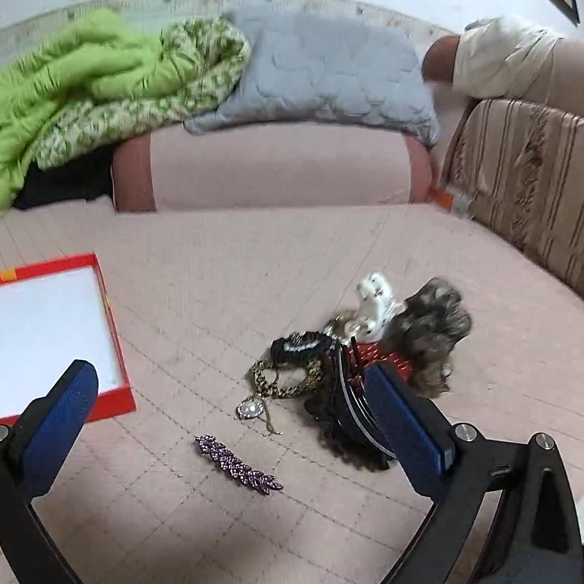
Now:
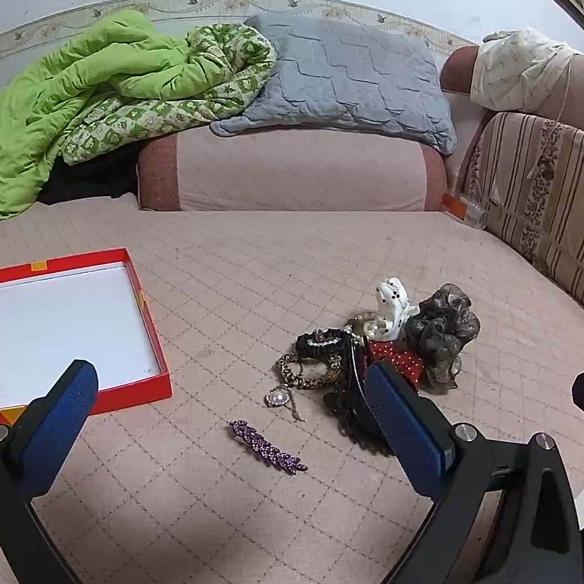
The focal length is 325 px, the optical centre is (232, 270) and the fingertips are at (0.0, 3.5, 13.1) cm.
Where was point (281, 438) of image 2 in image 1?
[254, 453]
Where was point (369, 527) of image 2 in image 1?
[353, 550]
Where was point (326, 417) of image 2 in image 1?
[305, 428]
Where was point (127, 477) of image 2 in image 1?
[89, 497]
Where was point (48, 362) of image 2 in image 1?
[13, 374]
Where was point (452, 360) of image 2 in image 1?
[443, 361]
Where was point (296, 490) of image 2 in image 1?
[271, 511]
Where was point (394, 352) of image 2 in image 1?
[379, 354]
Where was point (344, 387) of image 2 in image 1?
[329, 392]
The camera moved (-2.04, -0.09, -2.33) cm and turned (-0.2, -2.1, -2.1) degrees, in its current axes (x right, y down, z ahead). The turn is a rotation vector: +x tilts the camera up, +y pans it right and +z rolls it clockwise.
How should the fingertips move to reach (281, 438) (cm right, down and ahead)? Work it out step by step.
In image 1: (254, 453)
Lens distortion: too large to triangulate
Depth by eye ~ 23.1 cm
Right of the camera ~ 3.9 cm
Down from the camera ~ 13.3 cm
Offset = (right, down, depth) - fingertips = (3.9, 13.3, 23.1) - (0.0, 3.5, 13.1) = (3.9, 9.8, 10.0) cm
Would the fingertips close on that exact spot? no
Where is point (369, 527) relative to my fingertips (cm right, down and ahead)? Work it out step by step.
In image 1: (353, 550)
Lens distortion: too large to triangulate
Depth by eye ~ 15.6 cm
Right of the camera ~ 9.4 cm
Down from the camera ~ 17.8 cm
Offset = (right, down, depth) - fingertips = (9.4, 17.8, 15.6) - (0.0, 3.5, 13.1) = (9.4, 14.3, 2.5) cm
Would the fingertips close on that exact spot? no
